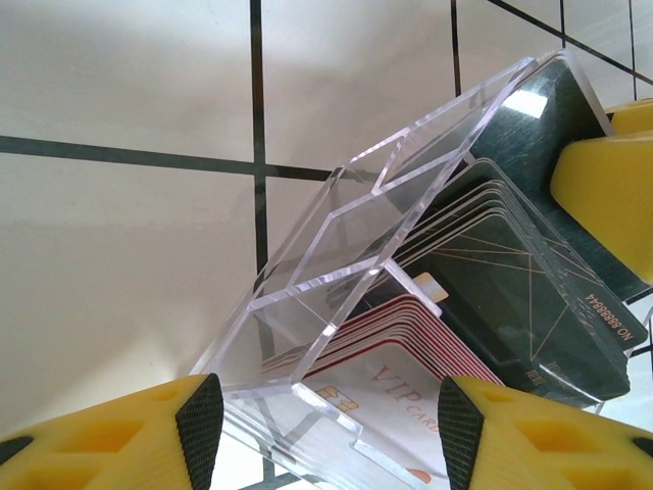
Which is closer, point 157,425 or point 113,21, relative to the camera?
point 157,425

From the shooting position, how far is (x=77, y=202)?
0.335 ft

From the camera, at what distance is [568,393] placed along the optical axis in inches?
4.71

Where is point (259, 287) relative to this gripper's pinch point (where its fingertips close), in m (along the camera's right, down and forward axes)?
(-0.021, -0.022, 0.029)

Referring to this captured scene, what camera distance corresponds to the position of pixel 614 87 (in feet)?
0.906

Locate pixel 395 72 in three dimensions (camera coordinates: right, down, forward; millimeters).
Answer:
(29, -71, 165)

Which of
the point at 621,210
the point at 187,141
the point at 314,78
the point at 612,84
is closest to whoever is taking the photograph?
the point at 621,210

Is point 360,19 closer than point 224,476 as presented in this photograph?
No

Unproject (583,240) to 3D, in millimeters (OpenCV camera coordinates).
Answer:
(71, -2, 110)

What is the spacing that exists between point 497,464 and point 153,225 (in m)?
0.098

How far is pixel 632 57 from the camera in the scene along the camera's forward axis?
295 mm

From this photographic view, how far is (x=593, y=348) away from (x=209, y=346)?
0.350 feet

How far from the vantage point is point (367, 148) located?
15.4cm

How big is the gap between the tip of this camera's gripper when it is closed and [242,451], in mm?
48

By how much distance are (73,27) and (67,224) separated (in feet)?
0.169

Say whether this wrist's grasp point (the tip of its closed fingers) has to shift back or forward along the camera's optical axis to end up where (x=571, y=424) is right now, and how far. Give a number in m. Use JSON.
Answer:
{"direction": "back", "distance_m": 0.025}

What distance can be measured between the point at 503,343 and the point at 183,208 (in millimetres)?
96

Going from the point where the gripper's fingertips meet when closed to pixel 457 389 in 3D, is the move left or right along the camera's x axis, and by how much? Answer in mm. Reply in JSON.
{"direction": "right", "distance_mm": 26}

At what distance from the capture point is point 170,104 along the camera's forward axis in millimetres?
116

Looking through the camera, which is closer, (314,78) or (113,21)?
(113,21)

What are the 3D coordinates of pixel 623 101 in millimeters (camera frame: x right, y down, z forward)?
(213, -104, 284)

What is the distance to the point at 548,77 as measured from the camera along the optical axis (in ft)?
0.328

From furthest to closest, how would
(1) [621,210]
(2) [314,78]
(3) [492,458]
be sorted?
1. (2) [314,78]
2. (1) [621,210]
3. (3) [492,458]

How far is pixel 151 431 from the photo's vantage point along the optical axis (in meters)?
0.067

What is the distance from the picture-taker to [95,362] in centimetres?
10.3

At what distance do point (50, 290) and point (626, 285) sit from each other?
0.518ft

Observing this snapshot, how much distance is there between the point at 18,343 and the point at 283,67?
0.361 ft
